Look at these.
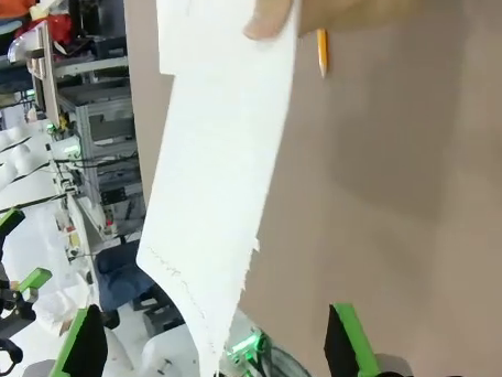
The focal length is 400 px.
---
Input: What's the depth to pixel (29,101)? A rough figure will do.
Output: 393 cm
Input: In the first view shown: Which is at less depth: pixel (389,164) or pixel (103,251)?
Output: pixel (389,164)
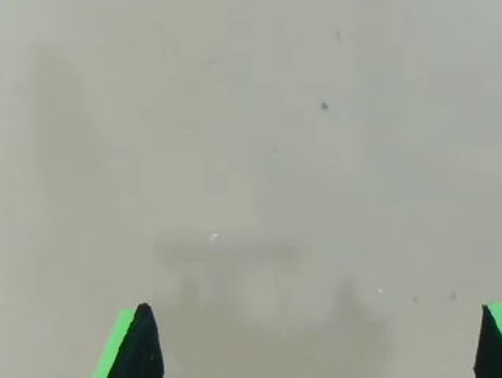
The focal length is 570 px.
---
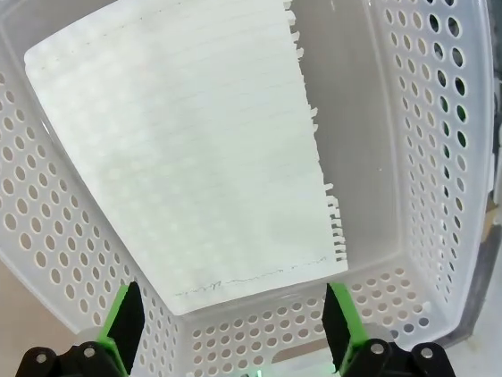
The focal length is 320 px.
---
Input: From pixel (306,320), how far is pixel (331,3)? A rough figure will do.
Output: 21 cm
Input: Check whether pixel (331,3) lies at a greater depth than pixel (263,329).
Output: no
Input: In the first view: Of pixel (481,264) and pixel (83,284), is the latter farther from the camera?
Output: yes
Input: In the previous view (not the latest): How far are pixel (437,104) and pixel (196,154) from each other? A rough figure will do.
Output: 17 cm
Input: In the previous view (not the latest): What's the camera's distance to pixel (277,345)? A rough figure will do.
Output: 35 cm
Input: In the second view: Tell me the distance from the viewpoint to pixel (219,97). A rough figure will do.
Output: 37 cm
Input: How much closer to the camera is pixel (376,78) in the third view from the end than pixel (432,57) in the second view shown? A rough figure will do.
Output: 8 cm
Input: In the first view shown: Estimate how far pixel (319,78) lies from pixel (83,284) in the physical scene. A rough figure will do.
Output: 268 cm
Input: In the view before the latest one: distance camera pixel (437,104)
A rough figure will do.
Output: 38 cm
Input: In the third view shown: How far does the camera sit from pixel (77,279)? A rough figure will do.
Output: 15 cm
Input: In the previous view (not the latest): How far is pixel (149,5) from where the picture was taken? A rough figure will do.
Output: 38 cm
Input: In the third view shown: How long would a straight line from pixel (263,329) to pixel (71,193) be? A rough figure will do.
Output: 17 cm
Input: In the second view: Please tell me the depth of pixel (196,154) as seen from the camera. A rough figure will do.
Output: 36 cm
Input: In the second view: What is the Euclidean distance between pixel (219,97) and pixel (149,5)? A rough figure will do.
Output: 8 cm
